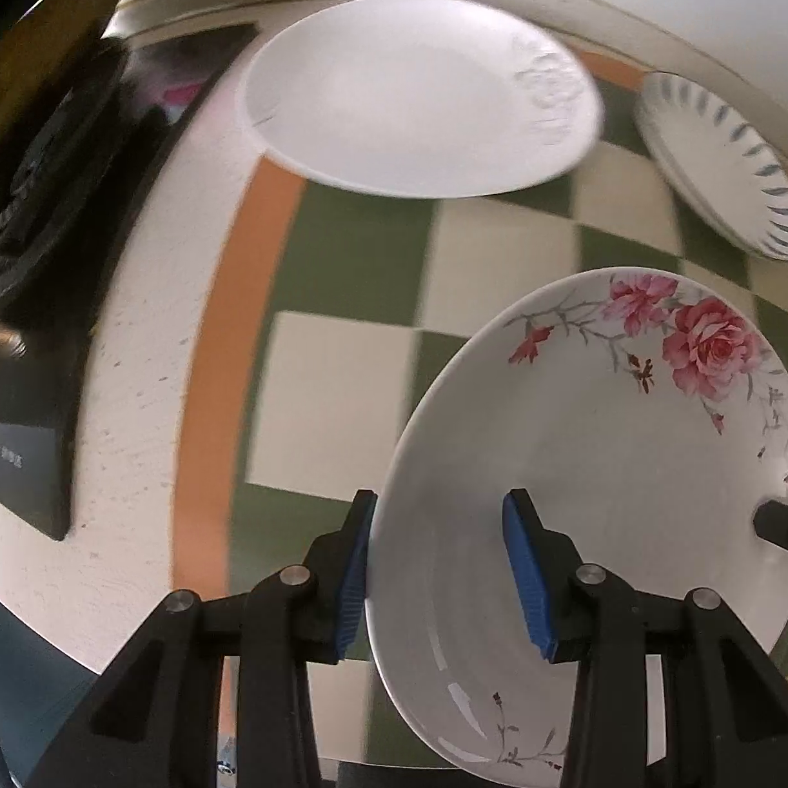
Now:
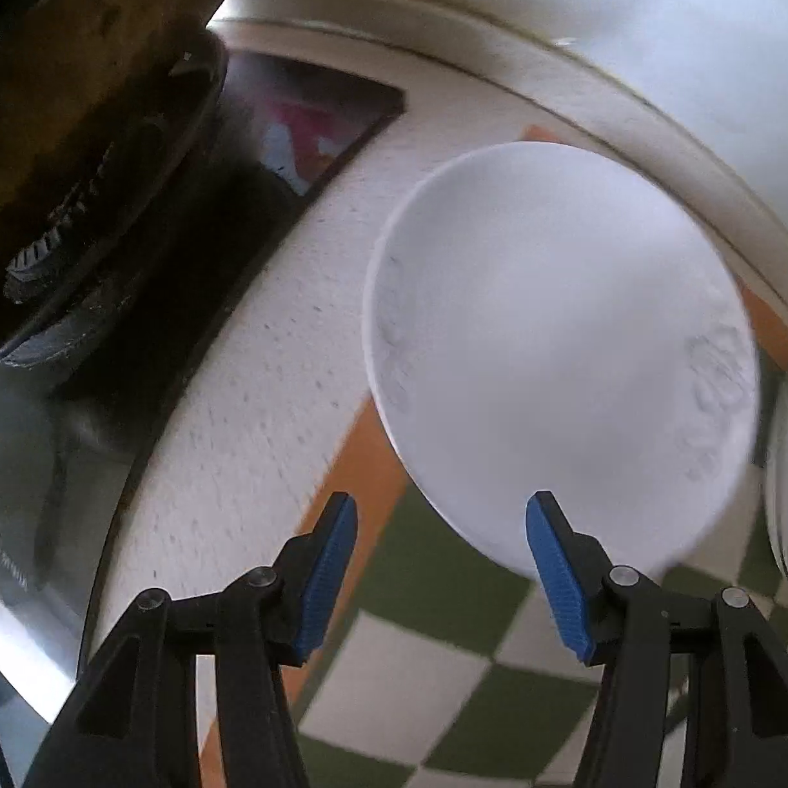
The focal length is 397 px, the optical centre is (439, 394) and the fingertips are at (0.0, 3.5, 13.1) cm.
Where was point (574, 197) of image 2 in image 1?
[385, 21]
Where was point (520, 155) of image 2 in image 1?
[338, 12]
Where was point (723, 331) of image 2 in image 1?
[542, 58]
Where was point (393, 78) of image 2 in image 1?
[245, 19]
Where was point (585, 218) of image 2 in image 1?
[398, 29]
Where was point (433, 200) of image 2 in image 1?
[278, 56]
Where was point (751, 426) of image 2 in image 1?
[594, 107]
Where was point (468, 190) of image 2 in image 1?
[303, 39]
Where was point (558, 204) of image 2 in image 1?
[376, 29]
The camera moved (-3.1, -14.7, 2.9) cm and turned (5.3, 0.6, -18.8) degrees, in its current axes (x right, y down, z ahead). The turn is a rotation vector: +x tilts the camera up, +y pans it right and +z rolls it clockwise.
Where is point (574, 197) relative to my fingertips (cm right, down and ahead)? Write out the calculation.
In image 1: (385, 21)
Lens distortion: too large to triangulate
Depth by eye ~ 18.6 cm
Right of the camera ~ 7.3 cm
Down from the camera ~ -10.6 cm
Offset = (right, down, depth) - fingertips = (7.3, -10.6, 18.6) - (0.0, 3.5, 13.1) = (7.3, -14.1, 5.5) cm
Is that point where the fingertips would close? no
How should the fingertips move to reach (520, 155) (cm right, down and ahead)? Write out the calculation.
In image 1: (338, 12)
Lens distortion: too large to triangulate
Depth by eye ~ 17.6 cm
Right of the camera ~ 4.2 cm
Down from the camera ~ -12.4 cm
Offset = (right, down, depth) - fingertips = (4.2, -12.4, 17.6) - (0.0, 3.5, 13.1) = (4.2, -15.9, 4.5) cm
Is that point where the fingertips would close? no
